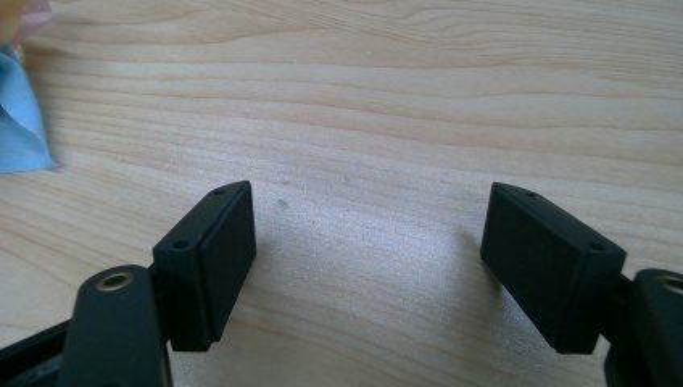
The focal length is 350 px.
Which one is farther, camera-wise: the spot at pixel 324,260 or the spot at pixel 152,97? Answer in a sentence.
The spot at pixel 152,97 is more distant.
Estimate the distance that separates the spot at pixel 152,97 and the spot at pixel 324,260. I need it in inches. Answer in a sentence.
That's roughly 4 inches.
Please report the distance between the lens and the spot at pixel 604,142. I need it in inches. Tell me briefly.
Roughly 5 inches from the viewpoint.
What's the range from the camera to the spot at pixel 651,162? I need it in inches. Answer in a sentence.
The spot at pixel 651,162 sits about 5 inches away.
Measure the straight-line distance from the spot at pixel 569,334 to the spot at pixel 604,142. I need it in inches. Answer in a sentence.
They're about 4 inches apart.
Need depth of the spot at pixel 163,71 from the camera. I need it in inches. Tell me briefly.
Depth: 5 inches.
